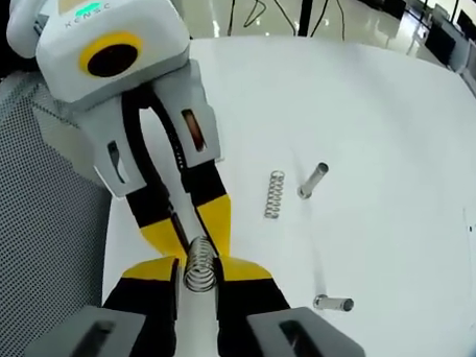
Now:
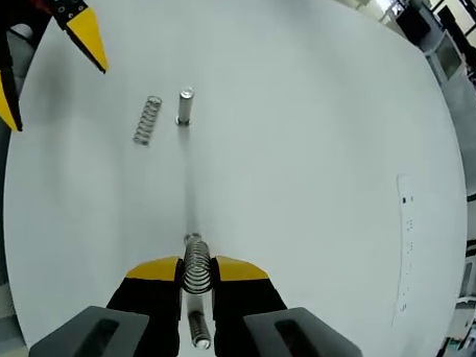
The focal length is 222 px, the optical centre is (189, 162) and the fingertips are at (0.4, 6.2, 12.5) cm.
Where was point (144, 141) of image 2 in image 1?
[275, 215]
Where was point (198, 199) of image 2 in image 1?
[323, 264]
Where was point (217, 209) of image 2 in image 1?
[339, 270]
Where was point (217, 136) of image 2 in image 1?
[333, 203]
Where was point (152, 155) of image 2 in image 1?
[283, 227]
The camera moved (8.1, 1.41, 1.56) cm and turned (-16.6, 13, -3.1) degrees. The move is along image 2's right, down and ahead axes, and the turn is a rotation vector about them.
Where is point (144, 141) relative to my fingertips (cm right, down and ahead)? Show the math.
In image 1: (275, 215)
Lens distortion: too large to triangulate
Estimated depth ≈ 22.5 cm
Right of the camera = (x − centre x) × depth / focal length = (144 − 189) × 22.5 / 222 = -4.6 cm
Down from the camera = (y − centre y) × depth / focal length = (141 − 162) × 22.5 / 222 = -2.1 cm
Offset = (right, down, depth) − fingertips = (-4.6, -2.1, 22.5) − (0.4, 6.2, 12.5) = (-5.0, -8.3, 10.0) cm
Is that point where the fingertips would close? no
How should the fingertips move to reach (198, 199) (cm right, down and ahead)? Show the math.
In image 1: (323, 264)
Lens distortion: too large to triangulate
Estimated depth ≈ 21.4 cm
Right of the camera = (x − centre x) × depth / focal length = (198 − 189) × 21.4 / 222 = 0.9 cm
Down from the camera = (y − centre y) × depth / focal length = (199 − 162) × 21.4 / 222 = 3.6 cm
Offset = (right, down, depth) − fingertips = (0.9, 3.6, 21.4) − (0.4, 6.2, 12.5) = (0.5, -2.6, 8.9) cm
Is that point where the fingertips would close? no
